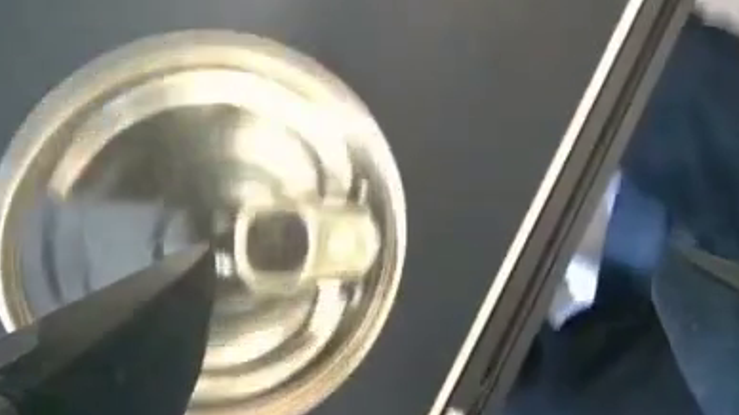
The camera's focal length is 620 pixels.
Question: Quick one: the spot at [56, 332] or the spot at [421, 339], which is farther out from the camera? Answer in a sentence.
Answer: In this photo, of the spot at [421, 339] and the spot at [56, 332], the more distant one is the spot at [421, 339].

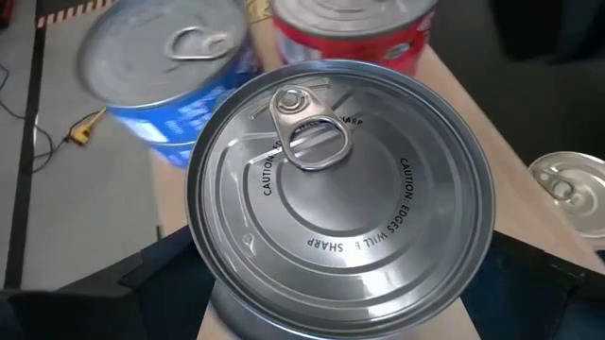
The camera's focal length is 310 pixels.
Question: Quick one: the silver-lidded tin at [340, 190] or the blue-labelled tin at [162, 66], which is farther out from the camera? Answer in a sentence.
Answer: In this photo, of the blue-labelled tin at [162, 66] and the silver-lidded tin at [340, 190], the more distant one is the blue-labelled tin.

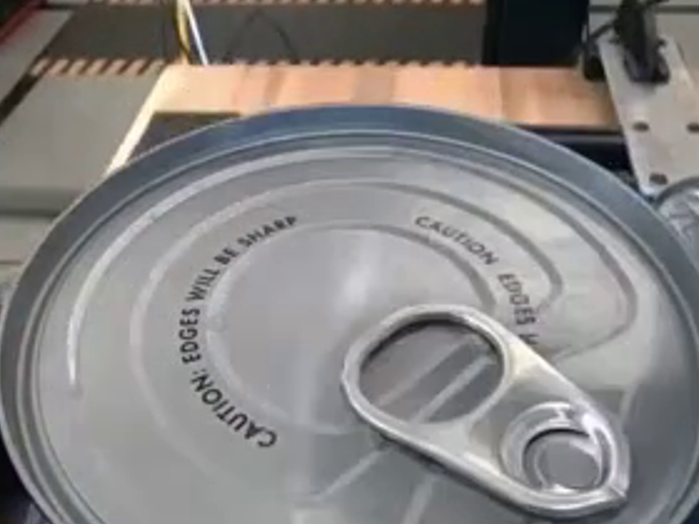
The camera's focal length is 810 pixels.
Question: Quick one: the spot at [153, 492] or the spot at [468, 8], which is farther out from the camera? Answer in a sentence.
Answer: In this photo, of the spot at [468, 8] and the spot at [153, 492], the more distant one is the spot at [468, 8].

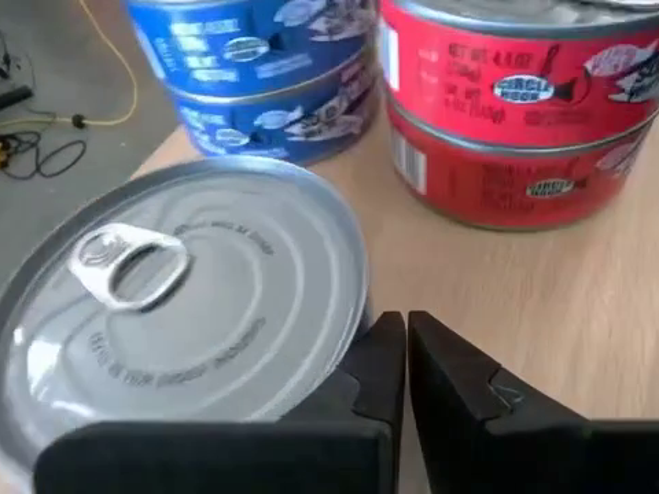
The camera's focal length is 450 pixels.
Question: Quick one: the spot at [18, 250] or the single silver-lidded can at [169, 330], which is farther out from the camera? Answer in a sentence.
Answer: In this photo, of the single silver-lidded can at [169, 330] and the spot at [18, 250], the more distant one is the spot at [18, 250].

